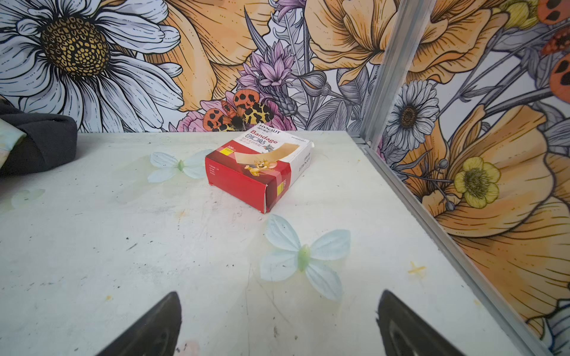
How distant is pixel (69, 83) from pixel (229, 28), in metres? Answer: 0.306 m
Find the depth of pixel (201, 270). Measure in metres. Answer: 0.203 m
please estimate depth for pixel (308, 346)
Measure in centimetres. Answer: 16.4 cm
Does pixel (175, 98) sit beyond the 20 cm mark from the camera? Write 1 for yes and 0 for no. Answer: 1
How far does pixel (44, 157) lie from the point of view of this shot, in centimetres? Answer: 28.6 cm
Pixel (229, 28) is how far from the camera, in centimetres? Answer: 34.3 cm
